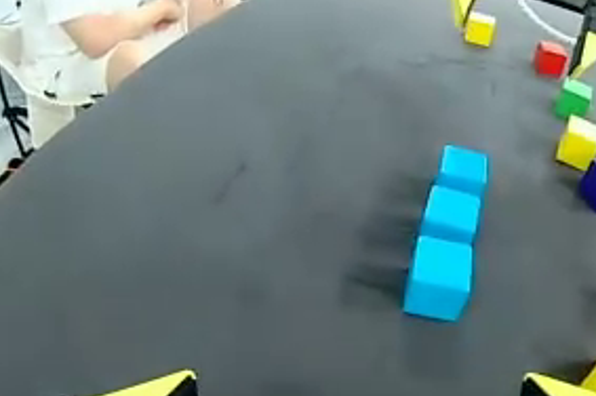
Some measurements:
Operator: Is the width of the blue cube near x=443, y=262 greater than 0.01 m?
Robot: Yep.
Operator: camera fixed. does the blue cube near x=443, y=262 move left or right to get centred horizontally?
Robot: Left.
